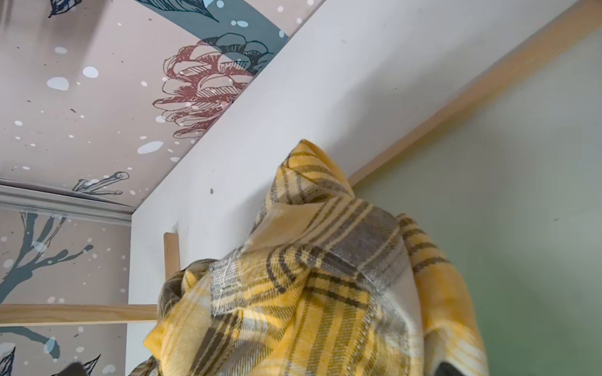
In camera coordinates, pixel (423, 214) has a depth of thirty centimetres.
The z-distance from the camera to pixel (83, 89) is fifty-four centimetres.
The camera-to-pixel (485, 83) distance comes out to twenty-seven centimetres.
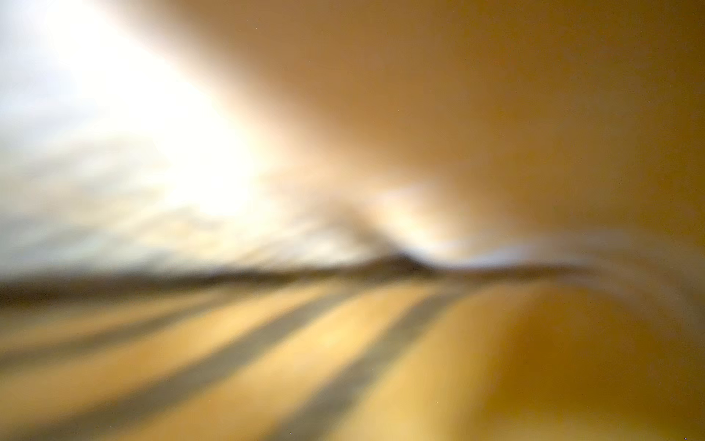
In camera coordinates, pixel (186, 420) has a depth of six centimetres.
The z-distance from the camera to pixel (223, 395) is seven centimetres.
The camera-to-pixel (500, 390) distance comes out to eight centimetres.
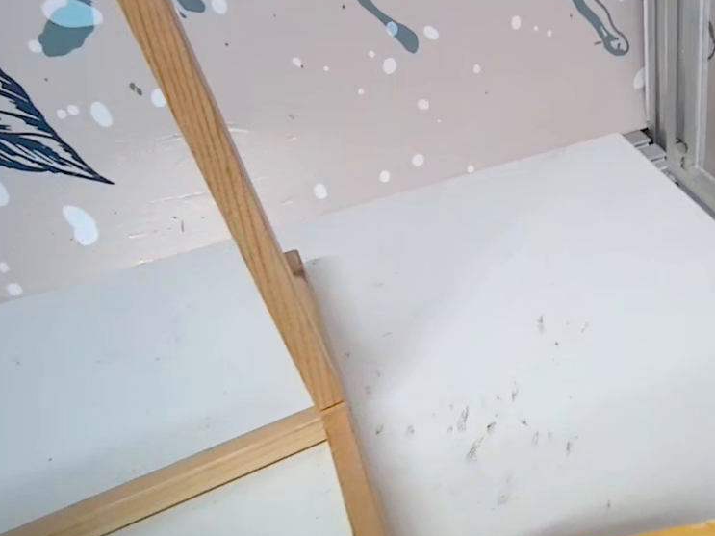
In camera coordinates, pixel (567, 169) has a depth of forty-eight centimetres.
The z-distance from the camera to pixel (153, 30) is twenty-three centimetres.
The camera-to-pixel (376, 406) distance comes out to thirty-four centimetres.
